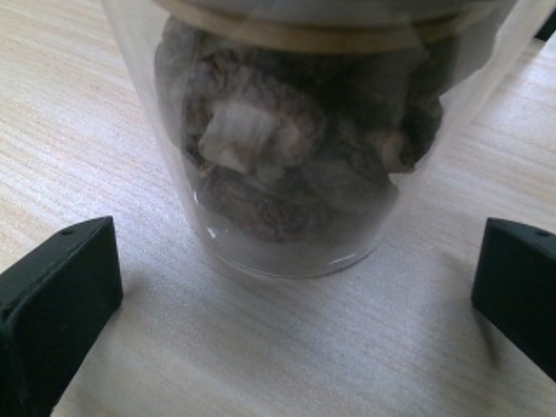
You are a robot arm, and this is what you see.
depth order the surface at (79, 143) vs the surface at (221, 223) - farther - The surface at (79, 143)
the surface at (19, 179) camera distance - 11.1 centimeters
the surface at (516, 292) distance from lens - 7.5 centimeters
